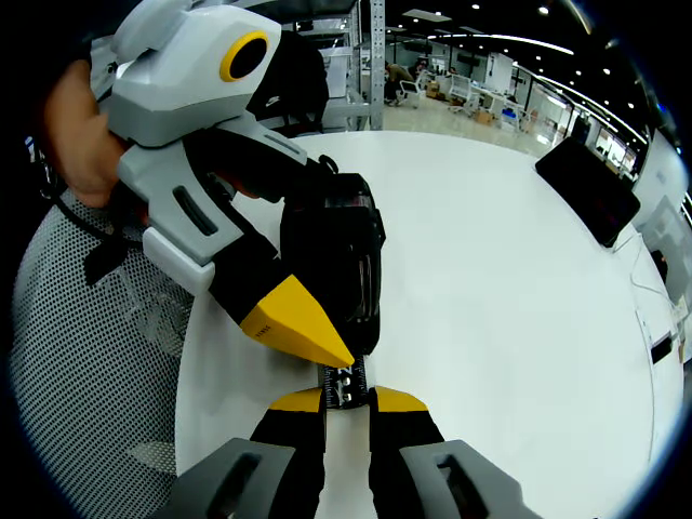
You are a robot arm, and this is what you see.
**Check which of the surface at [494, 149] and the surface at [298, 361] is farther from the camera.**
The surface at [494, 149] sits farther back.

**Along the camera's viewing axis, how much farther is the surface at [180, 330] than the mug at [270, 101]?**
No mug in view, so I can't say.

